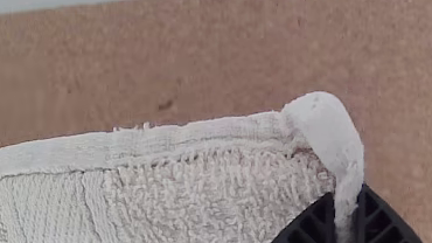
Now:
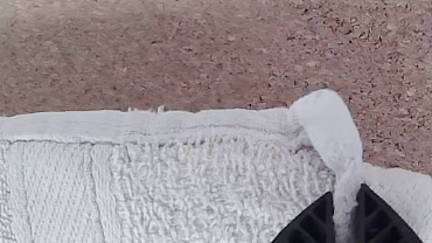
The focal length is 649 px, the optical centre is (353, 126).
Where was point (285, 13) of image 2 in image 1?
out of view
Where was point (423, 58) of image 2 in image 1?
out of view
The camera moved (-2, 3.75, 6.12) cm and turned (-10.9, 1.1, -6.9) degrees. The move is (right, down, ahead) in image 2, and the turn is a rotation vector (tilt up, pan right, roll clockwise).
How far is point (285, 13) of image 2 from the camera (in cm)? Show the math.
Match in image 1: out of view, so can't triangulate
Depth by eye ≈ 16.1 cm
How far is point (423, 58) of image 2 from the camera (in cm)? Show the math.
Match in image 1: out of view, so can't triangulate
Depth by eye ≈ 16.0 cm
